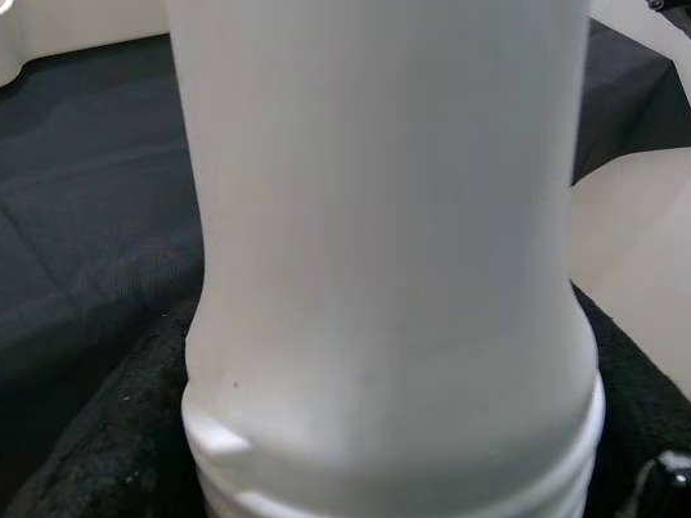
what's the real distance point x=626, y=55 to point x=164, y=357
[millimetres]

Approx. 617 mm

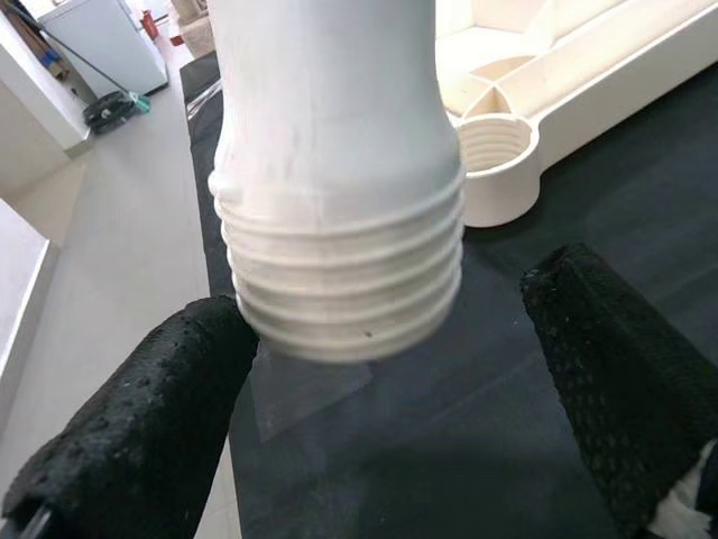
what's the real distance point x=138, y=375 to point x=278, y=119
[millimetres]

Approx. 44 mm

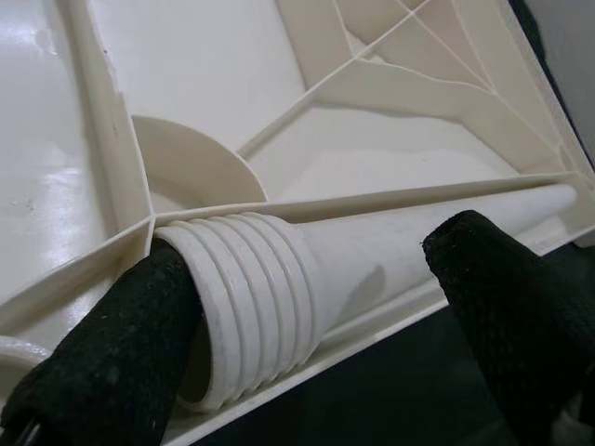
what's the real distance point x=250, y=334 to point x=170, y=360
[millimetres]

Approx. 20 mm

